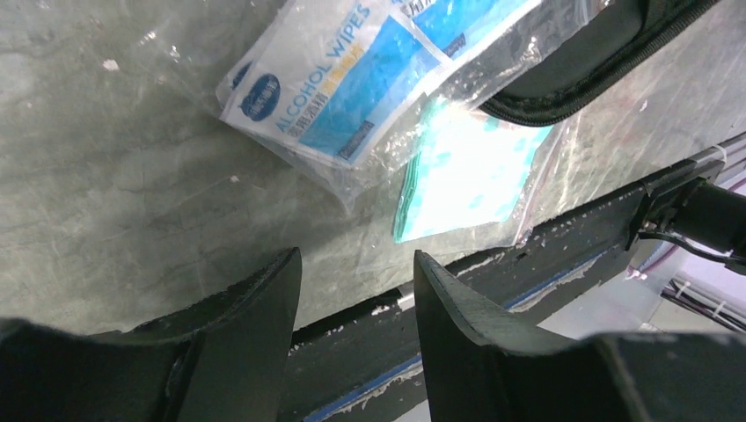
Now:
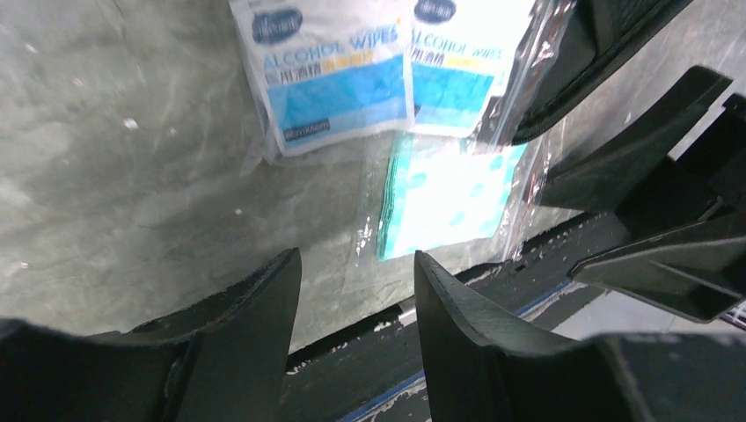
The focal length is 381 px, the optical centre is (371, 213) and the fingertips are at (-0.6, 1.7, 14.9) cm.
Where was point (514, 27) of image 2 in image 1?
out of view
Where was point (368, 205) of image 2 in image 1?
[390, 182]
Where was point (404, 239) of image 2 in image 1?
[422, 221]
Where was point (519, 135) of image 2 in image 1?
[546, 116]
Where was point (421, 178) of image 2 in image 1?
[446, 158]
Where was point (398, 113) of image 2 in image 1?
[427, 65]
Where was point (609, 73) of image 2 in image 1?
[650, 52]
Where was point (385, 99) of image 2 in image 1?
[405, 65]
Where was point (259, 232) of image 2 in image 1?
[256, 203]
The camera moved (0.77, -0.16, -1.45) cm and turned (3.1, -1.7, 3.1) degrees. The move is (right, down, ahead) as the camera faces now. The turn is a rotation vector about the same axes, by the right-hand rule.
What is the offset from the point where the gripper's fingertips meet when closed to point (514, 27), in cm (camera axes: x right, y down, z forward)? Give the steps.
Match in image 1: out of view, so can't triangulate
Depth: about 13.3 cm
Right of the camera = (x - centre x) * depth / focal length = (514 - 371) * 13.3 / 381 = 5.0 cm
Down from the camera = (y - centre y) * depth / focal length = (27 - 213) * 13.3 / 381 = -6.5 cm
Offset = (right, down, depth) - fingertips = (5.0, -6.5, 13.3) - (-0.6, 1.7, 14.9) = (5.6, -8.2, -1.6) cm
Between the fingers? no
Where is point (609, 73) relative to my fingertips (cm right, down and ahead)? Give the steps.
Match in image 1: (650, 52)
Lens distortion: small
Corrected for the turn = (650, 52) rotated by (-3.1, 1.7, -3.1) degrees = (653, 58)
Shift in x = 653 - 609 = 44 px
Pixels from centre = 653 - 371 = 282 px
Depth = (focal length * move right - pixels from centre * move ahead) / shift = (381 * 0.77 - 282 * (-1.45)) / 44 = (293.37 - (-408.9)) / 44 = 702.27 / 44 = 16.0 cm
Right of the camera: about 10.1 cm
Down from the camera: about -6.0 cm
Offset = (right, down, depth) - fingertips = (10.1, -6.0, 16.0) - (-0.6, 1.7, 14.9) = (10.7, -7.7, 1.1) cm
Between the fingers? no
